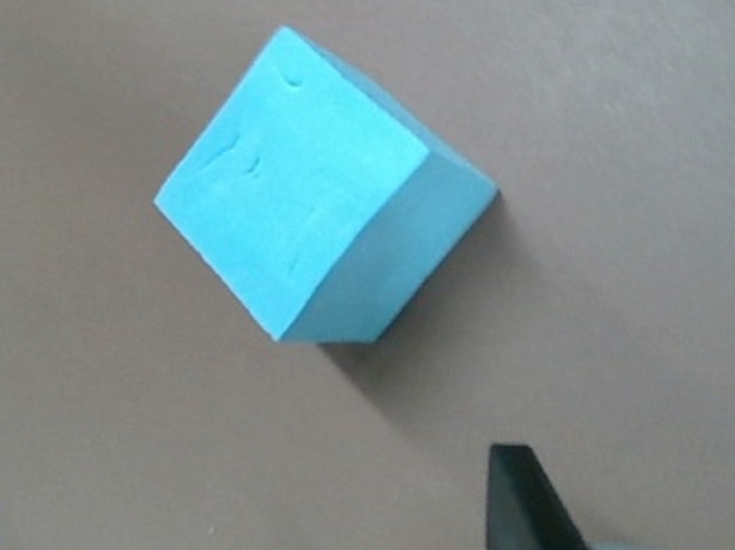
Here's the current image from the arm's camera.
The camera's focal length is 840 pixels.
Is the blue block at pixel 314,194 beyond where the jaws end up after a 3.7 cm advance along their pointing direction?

Yes.

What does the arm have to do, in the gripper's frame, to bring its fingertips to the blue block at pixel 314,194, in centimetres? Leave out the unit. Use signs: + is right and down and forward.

1.4, -4.3, 6.2

